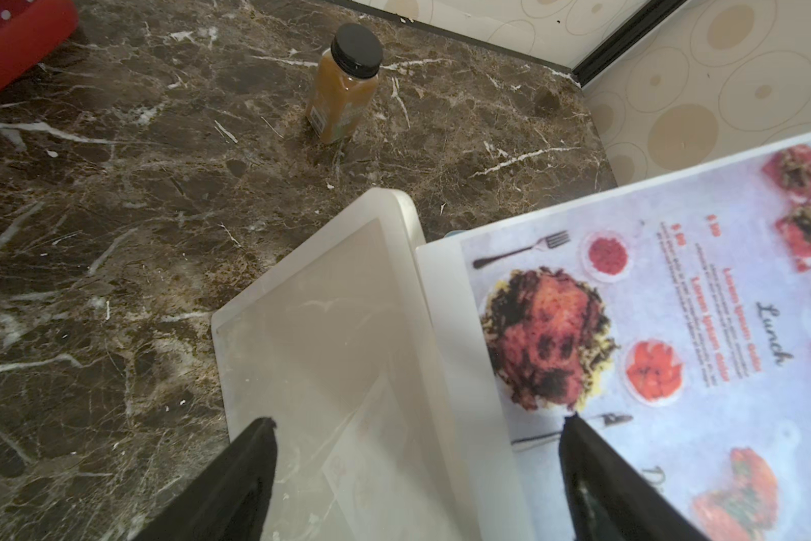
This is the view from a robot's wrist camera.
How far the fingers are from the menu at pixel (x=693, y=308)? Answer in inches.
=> 3.5 inches
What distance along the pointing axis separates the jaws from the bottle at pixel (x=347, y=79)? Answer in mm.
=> 258 millimetres
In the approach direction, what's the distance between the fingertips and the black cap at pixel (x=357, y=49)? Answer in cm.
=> 25.9 centimetres
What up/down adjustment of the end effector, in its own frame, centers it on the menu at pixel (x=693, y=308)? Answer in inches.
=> Up 1.0 inches
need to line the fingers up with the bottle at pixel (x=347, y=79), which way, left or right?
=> Left
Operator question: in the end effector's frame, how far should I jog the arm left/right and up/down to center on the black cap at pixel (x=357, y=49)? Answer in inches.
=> Left 1.9 inches, up 3.7 inches
